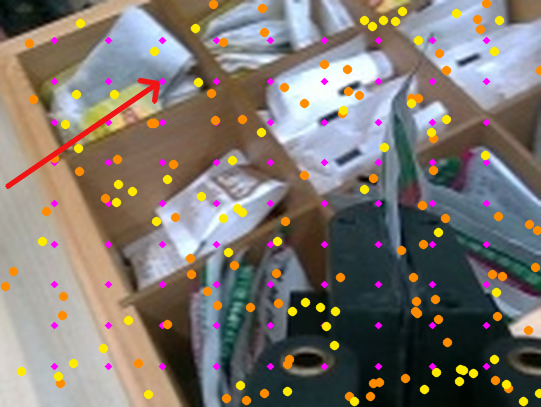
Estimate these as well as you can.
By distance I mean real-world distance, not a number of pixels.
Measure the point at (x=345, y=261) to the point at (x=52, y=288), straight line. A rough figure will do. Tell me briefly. Just about 24cm.
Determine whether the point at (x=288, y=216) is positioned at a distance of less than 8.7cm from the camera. No.
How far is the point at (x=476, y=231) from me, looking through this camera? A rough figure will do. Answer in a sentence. That's 20cm.
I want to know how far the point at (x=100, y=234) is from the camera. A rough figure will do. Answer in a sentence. Its depth is about 22cm.
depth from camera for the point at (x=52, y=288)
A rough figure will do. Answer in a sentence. It's about 30cm away.
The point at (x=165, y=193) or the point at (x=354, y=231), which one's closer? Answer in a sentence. The point at (x=354, y=231) is nearer the lens.
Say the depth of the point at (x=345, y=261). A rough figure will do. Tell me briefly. About 9cm from the camera.
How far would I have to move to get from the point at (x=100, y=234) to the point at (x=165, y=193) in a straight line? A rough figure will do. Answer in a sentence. They're about 6cm apart.
